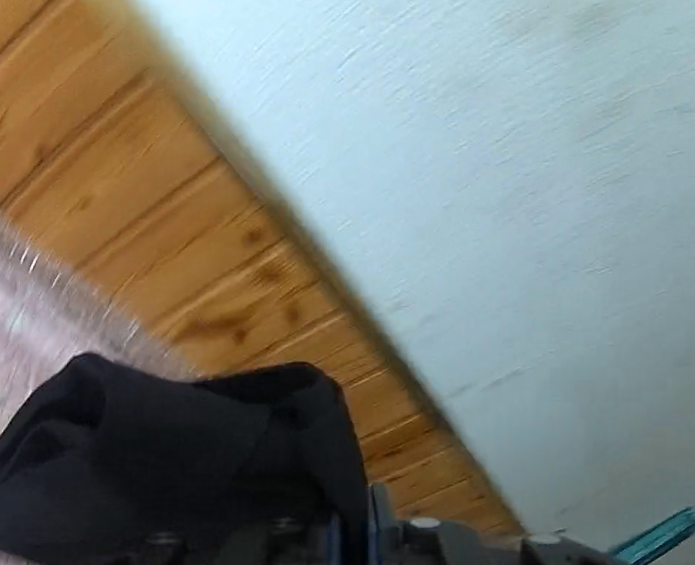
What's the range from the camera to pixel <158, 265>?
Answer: about 47.8 cm
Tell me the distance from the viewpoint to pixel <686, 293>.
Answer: about 54.8 cm
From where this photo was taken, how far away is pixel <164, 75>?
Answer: about 38.7 cm
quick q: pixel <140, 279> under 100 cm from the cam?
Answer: yep
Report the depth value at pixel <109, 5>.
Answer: about 34.5 cm
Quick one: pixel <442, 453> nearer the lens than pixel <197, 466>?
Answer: nope
